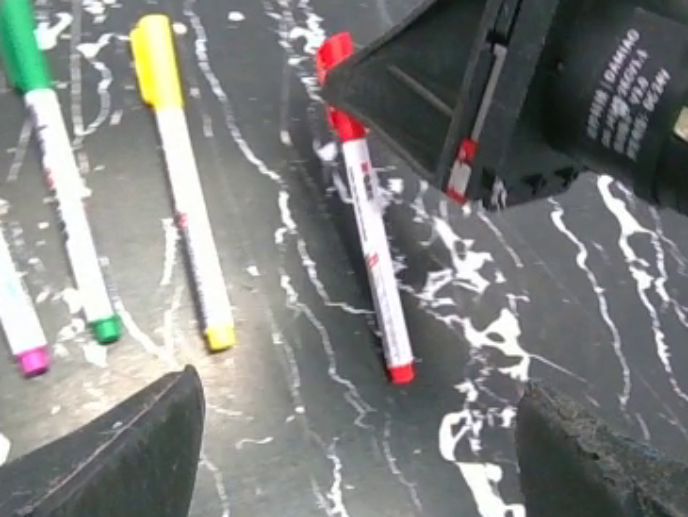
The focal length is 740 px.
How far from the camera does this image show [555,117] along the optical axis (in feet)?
0.698

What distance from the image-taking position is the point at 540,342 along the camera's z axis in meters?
0.336

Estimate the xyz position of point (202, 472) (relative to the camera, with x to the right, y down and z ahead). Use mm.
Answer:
(-52, 80, 272)

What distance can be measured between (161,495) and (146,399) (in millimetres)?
17

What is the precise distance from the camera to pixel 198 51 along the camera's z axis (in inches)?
12.82

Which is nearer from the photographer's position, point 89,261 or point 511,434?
point 89,261

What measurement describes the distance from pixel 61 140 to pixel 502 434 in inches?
8.47

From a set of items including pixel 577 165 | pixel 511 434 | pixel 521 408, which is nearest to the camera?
pixel 521 408

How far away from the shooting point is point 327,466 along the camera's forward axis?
28.7 cm

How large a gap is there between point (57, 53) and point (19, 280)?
0.096 m

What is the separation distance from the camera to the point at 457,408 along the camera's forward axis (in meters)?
0.313

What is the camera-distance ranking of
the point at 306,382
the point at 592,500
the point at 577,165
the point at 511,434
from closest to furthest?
the point at 592,500
the point at 577,165
the point at 306,382
the point at 511,434

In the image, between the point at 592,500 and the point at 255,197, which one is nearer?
the point at 592,500

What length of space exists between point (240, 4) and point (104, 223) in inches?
4.77

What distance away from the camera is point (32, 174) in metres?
0.287

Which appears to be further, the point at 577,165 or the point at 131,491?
the point at 577,165

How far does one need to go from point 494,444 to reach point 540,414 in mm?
197

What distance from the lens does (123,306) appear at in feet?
0.925

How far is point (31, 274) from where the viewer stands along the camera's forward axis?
27.5 centimetres

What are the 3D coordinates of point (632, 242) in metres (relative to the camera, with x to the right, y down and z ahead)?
(0.146, -0.008, 0.372)

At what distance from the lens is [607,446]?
4.01 inches

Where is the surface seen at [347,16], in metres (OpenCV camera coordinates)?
(0.002, -0.114, 0.357)

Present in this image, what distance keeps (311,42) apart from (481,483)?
0.211 meters
